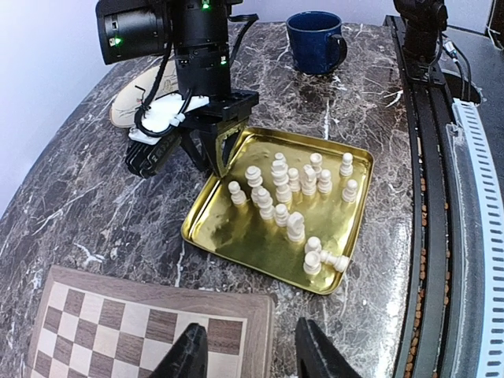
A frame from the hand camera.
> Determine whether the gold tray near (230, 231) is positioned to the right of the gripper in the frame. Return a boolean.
False
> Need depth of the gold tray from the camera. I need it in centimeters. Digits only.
28.9
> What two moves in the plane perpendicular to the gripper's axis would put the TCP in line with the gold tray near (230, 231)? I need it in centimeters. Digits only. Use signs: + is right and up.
(-2.0, -7.1)
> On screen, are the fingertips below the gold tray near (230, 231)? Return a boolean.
True
